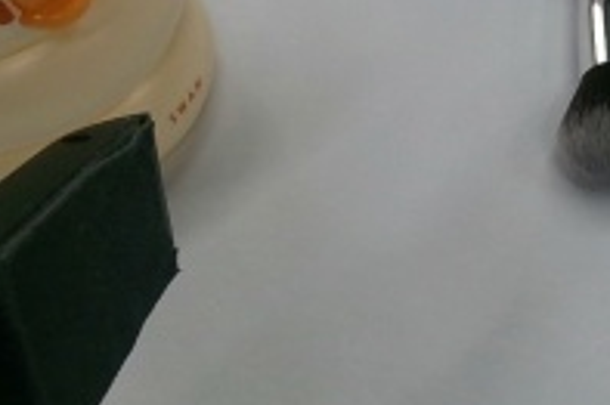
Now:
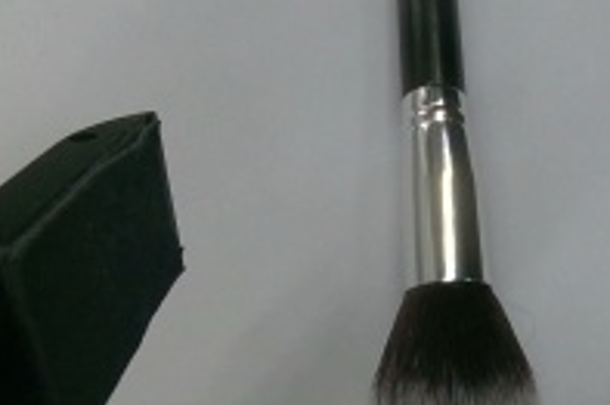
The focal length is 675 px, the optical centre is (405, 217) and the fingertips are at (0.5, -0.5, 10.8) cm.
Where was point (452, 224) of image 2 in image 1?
out of view
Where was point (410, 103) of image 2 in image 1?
out of view
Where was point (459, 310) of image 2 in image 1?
out of view
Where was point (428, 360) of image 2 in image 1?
[606, 94]
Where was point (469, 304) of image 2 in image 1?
out of view
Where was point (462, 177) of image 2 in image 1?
out of view
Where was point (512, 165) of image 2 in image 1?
out of view
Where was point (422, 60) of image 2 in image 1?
out of view
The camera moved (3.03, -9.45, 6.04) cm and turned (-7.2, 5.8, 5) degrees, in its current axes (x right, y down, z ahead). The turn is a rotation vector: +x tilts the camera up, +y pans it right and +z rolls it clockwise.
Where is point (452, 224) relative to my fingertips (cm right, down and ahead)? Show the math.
In image 1: out of view, so can't triangulate
Estimated depth ≈ 15.4 cm
Right of the camera = (x - centre x) · depth / focal length = (452 - 405) · 15.4 / 675 = 1.1 cm
Down from the camera = (y - centre y) · depth / focal length = (224 - 217) · 15.4 / 675 = 0.2 cm
From the fingertips = (right, down, depth) - fingertips = (1.1, 0.2, 15.4) - (0.5, -0.5, 10.8) = (0.6, 0.7, 4.6) cm
Would the fingertips close on that exact spot? no
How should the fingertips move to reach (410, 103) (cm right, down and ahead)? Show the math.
In image 1: out of view, so can't triangulate
Estimated depth ≈ 17.2 cm
Right of the camera = (x - centre x) · depth / focal length = (410 - 405) · 17.2 / 675 = 0.1 cm
Down from the camera = (y - centre y) · depth / focal length = (103 - 217) · 17.2 / 675 = -2.9 cm
From the fingertips = (right, down, depth) - fingertips = (0.1, -2.9, 17.2) - (0.5, -0.5, 10.8) = (-0.4, -2.4, 6.4) cm
Would the fingertips close on that exact spot? no
